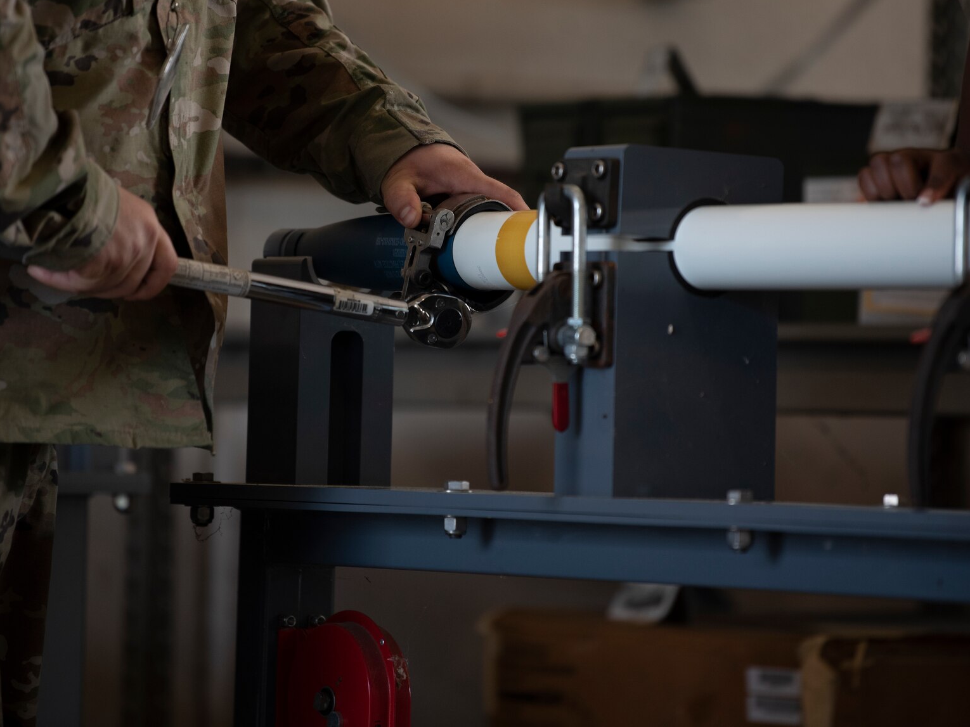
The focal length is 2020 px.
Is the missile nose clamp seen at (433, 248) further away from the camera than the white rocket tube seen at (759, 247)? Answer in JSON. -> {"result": true}
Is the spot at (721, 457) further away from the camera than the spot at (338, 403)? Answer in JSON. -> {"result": false}
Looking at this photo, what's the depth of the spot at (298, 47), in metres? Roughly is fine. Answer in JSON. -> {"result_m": 2.1}
